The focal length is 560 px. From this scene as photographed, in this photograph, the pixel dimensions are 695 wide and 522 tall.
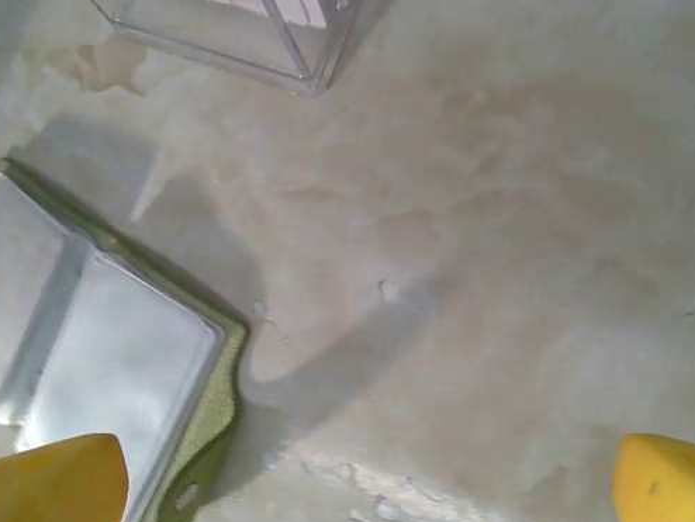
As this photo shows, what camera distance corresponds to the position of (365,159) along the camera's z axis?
0.629ft

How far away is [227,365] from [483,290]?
0.100 metres

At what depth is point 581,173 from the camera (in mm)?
164

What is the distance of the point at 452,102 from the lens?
7.07 inches

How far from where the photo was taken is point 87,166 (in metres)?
0.244

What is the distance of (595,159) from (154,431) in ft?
0.619

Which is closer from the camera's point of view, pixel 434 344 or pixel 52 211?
pixel 434 344

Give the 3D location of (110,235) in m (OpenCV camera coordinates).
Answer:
(-0.100, -0.011, 0.237)

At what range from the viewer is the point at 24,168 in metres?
0.260

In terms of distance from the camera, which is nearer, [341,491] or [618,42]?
[618,42]

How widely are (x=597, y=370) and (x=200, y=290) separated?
145 millimetres

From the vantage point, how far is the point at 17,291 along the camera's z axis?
240mm

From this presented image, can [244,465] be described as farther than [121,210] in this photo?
No

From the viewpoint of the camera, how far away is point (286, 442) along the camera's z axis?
203 millimetres

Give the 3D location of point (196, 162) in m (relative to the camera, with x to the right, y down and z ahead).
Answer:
(-0.060, -0.039, 0.221)

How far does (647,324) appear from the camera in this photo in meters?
0.156

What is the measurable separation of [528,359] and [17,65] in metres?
0.262
